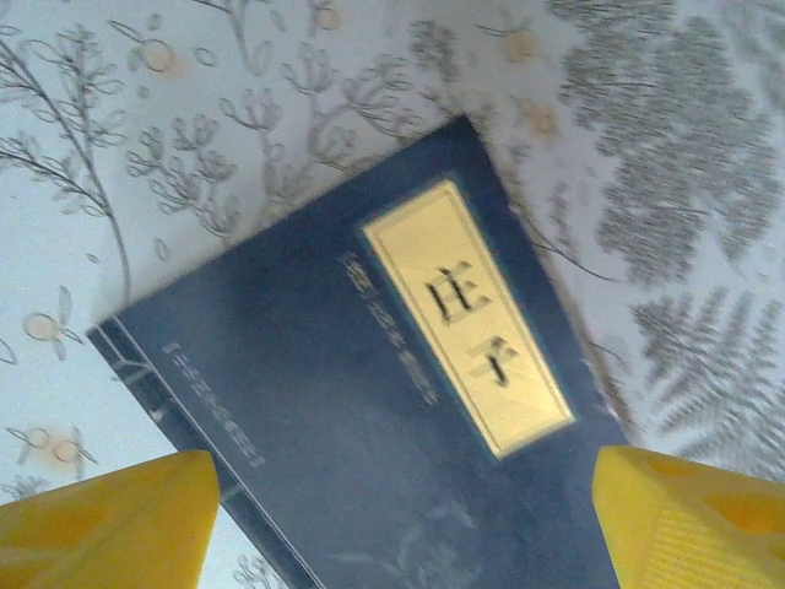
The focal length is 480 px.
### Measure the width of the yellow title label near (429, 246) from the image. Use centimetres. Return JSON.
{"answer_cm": 3.0}

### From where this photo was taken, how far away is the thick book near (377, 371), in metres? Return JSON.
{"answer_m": 0.155}

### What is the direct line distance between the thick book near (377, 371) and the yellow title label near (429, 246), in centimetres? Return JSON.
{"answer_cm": 4.4}

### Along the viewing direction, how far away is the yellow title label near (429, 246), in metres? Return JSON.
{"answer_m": 0.147}

